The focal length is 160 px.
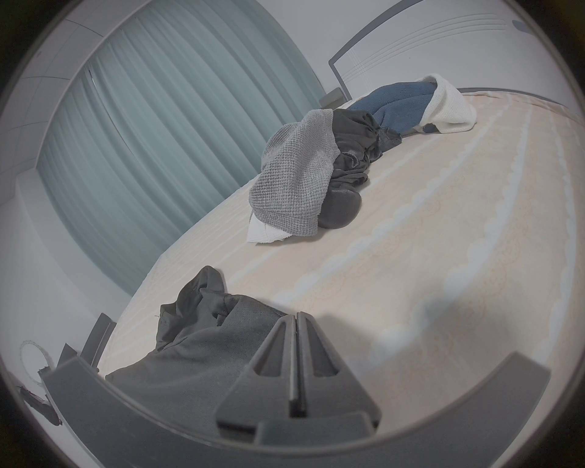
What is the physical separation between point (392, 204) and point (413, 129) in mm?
241

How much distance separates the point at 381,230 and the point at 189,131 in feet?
5.116

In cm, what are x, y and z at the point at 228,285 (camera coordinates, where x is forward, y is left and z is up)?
(20.5, 8.8, -7.1)

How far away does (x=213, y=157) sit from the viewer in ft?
3.873

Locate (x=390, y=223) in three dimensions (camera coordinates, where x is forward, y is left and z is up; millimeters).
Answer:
(135, -93, 10)

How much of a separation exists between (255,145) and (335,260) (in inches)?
54.25

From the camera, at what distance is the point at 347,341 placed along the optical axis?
3.35 inches

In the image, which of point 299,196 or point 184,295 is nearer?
point 299,196

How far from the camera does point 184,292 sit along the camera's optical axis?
0.198m

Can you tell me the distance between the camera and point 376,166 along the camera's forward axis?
0.230 metres

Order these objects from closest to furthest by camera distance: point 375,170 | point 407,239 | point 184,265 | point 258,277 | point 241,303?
point 407,239
point 241,303
point 258,277
point 375,170
point 184,265

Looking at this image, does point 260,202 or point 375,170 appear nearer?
point 260,202

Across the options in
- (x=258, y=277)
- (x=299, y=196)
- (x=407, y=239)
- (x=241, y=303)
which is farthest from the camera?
(x=258, y=277)

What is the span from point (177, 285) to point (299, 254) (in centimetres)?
34.6

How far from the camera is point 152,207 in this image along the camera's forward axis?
3.997 feet

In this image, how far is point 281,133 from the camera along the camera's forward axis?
219 mm

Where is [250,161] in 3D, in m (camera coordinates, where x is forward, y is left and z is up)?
(1.266, 0.355, 0.627)

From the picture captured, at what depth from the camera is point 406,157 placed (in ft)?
0.652

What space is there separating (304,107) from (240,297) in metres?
1.604

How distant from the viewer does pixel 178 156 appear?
43.28 inches

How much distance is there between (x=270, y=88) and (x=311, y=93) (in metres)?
0.376

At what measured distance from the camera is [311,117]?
177mm

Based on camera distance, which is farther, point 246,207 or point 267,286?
point 246,207
